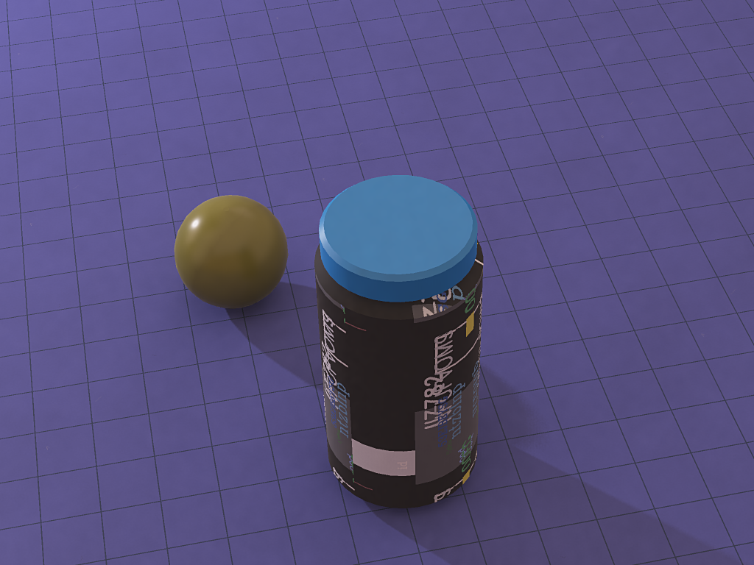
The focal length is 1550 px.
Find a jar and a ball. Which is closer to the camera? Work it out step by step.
Jar: pixel (400, 338), depth: about 61.0 cm
Ball: pixel (230, 251), depth: about 74.7 cm
Depths: 61.0 < 74.7
Answer: jar
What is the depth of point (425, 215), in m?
0.616
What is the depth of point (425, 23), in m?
0.963
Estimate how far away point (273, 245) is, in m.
0.758
